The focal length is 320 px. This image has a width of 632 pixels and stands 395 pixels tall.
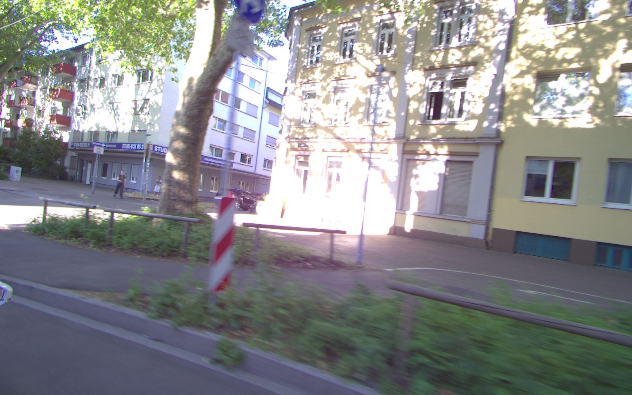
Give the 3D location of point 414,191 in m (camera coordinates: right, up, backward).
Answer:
(4.88, 0.73, -16.24)

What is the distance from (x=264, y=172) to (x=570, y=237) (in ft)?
107

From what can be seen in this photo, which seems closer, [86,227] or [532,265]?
[86,227]

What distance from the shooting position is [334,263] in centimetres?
721

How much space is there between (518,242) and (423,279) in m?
9.11

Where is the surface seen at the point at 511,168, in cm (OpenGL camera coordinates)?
(824, 156, -1378)

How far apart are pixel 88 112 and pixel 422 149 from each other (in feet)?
120

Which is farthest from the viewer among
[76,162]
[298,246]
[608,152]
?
[76,162]

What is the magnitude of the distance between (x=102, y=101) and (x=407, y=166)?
33178 mm

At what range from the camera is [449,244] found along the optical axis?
14.9m

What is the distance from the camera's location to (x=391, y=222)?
54.0 feet

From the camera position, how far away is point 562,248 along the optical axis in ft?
42.5

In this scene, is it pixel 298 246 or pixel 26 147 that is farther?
pixel 26 147

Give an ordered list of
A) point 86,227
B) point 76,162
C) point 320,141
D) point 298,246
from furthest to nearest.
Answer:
point 76,162, point 320,141, point 298,246, point 86,227

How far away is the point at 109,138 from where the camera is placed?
3272cm

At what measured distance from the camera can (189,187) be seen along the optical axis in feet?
28.9

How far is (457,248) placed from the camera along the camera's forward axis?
13752mm

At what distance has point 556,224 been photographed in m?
12.9

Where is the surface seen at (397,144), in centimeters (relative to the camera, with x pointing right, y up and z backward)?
(406, 304, -1652)

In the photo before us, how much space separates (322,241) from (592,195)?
34.1ft

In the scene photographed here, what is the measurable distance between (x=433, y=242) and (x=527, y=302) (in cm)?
899

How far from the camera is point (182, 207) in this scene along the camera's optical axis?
878cm

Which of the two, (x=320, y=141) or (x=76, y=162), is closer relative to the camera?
(x=320, y=141)
